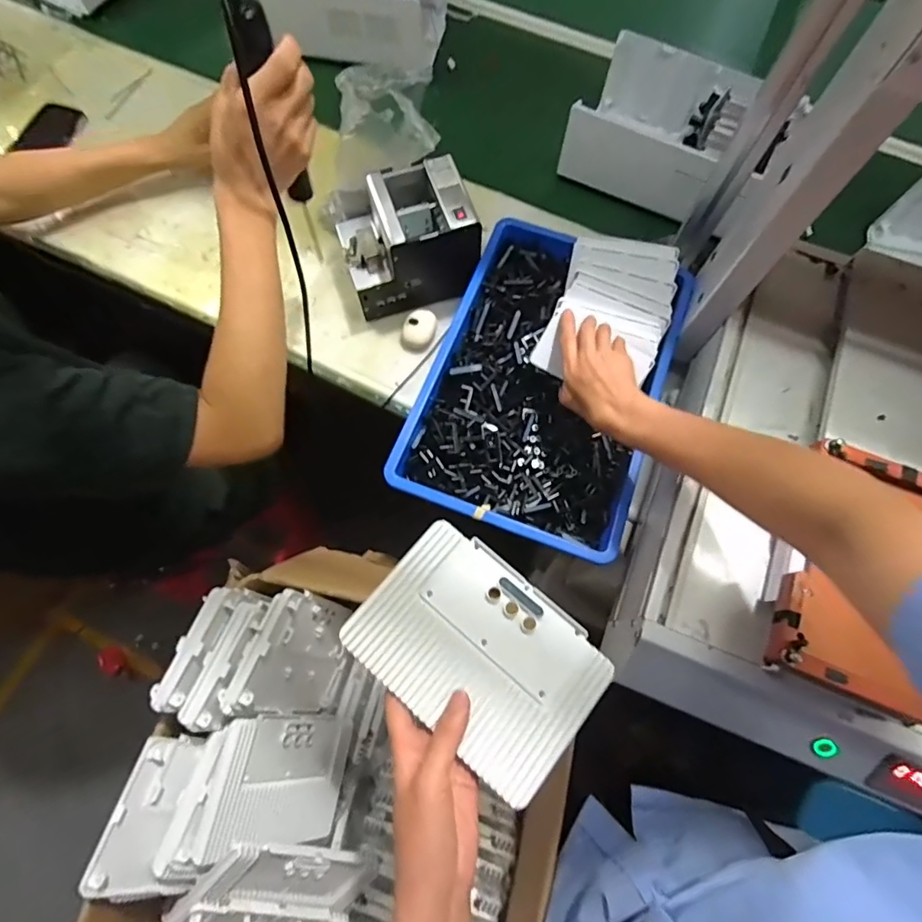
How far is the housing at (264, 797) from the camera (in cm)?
58.7
